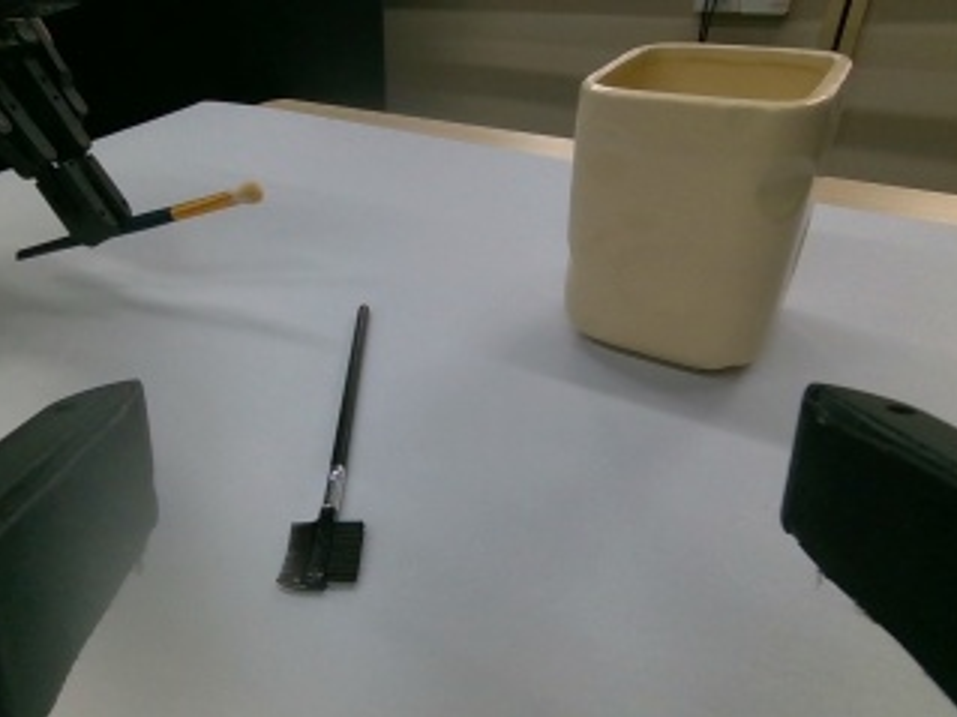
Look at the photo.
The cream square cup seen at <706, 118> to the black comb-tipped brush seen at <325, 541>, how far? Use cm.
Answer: 18.6
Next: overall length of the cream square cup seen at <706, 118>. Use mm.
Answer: 131
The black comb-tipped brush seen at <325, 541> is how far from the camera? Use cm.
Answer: 21.4
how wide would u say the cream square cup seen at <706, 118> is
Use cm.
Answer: 8.4
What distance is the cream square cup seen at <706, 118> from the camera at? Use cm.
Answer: 21.1
